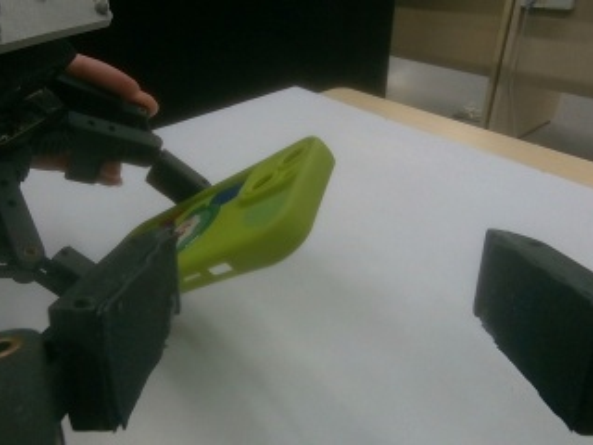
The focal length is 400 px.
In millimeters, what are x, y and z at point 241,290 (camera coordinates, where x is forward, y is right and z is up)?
(284, -39, -48)

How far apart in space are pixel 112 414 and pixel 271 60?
1.345 m

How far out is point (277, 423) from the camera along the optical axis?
204 mm

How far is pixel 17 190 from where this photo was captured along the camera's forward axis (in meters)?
0.167

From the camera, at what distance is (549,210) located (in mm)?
338

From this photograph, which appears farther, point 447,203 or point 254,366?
point 447,203

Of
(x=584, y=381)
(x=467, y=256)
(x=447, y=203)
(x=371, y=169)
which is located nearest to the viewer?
(x=584, y=381)

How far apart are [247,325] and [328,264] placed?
0.257 feet

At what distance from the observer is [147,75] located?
0.989m

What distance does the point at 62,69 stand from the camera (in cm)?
17.5

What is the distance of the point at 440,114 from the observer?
7.031ft

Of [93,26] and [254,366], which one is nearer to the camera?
[93,26]

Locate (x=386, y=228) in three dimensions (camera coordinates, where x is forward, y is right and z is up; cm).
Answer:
(33.2, 7.4, -0.5)

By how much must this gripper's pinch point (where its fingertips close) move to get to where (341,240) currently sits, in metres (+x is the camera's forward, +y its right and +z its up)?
(0.210, 0.029, -0.007)

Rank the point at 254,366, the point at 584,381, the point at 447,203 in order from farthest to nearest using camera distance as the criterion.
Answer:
the point at 447,203
the point at 254,366
the point at 584,381

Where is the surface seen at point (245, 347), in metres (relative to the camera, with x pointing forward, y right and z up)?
(0.244, -0.031, -0.076)

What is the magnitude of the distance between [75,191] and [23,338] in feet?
1.311

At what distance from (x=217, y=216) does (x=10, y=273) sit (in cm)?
8.5

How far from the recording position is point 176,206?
234mm

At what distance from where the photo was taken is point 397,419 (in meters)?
0.202

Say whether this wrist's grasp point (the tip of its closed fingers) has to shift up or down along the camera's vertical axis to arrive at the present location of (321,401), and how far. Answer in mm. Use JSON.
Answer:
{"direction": "down", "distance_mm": 88}

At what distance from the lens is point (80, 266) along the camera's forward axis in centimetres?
16.5

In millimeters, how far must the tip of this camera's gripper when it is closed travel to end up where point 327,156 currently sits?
73

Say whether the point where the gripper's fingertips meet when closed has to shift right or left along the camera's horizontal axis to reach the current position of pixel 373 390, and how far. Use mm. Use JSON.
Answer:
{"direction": "right", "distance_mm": 34}

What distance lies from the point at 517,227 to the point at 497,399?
0.162 metres

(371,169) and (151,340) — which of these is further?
(371,169)

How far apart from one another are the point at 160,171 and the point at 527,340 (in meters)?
0.202
